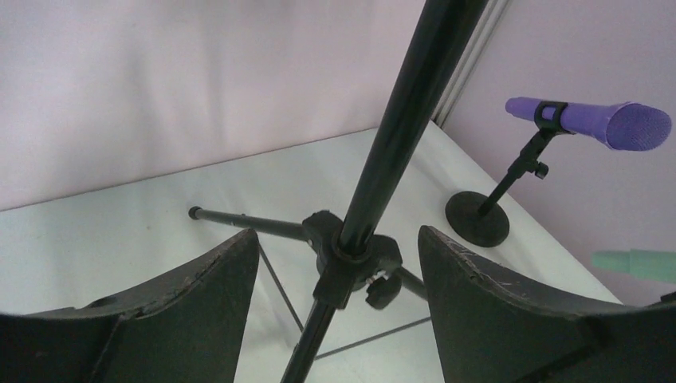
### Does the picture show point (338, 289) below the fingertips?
yes

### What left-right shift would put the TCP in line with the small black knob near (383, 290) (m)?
0.028 m right

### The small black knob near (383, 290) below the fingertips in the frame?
yes

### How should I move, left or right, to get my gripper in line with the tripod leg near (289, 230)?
left

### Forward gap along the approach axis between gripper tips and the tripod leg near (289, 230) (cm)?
around 6.4 cm

